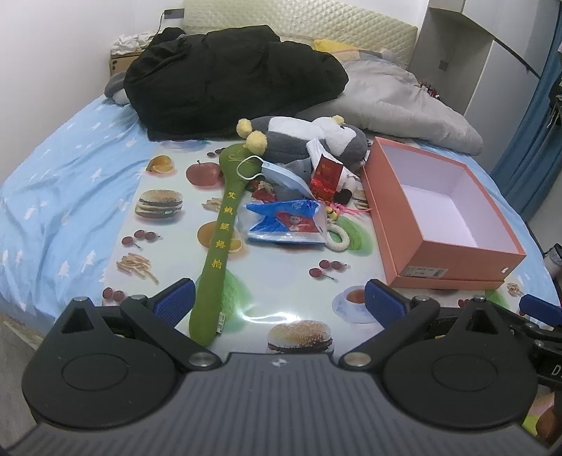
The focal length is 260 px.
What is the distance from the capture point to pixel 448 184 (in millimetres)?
648

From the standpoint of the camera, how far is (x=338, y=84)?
692mm

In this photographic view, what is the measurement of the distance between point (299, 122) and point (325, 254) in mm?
312

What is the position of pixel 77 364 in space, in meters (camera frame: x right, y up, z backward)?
(-0.053, -0.037, -0.045)

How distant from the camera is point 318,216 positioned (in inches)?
17.57

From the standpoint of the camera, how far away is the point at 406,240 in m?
0.39

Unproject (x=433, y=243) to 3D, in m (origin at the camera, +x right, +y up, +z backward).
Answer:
(0.229, -0.034, -0.345)

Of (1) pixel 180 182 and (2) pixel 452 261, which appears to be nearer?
(2) pixel 452 261

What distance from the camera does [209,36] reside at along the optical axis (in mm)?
691

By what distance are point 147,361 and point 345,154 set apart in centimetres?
60.9

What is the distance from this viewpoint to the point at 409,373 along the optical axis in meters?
0.05

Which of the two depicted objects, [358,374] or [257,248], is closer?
[358,374]

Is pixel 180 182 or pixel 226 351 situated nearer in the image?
pixel 226 351

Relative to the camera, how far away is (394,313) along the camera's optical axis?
10.0 cm

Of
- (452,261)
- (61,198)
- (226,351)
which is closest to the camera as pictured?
(226,351)

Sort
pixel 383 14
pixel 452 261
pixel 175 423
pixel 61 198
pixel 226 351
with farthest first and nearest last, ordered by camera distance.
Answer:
pixel 383 14, pixel 61 198, pixel 452 261, pixel 226 351, pixel 175 423

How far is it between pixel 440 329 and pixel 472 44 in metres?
2.40

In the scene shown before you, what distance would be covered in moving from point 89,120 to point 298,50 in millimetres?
728

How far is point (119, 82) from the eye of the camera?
29.46 inches

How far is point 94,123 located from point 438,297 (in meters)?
1.05

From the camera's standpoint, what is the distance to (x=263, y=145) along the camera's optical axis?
0.52 meters

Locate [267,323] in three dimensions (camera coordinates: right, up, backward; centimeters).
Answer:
(-1.9, -14.4, -35.1)

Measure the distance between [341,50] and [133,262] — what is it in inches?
62.83
